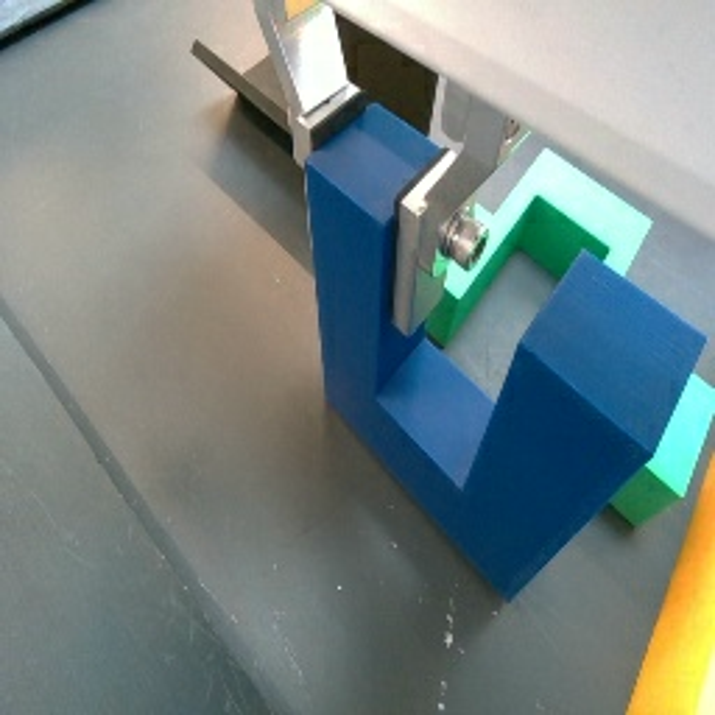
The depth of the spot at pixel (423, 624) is 6.6 inches.
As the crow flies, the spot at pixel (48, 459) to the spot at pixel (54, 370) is 2.1 inches.
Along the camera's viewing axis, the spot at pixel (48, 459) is 6.5 inches out.
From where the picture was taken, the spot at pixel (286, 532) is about 7.1 inches away.
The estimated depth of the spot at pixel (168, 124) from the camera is 11.1 inches.
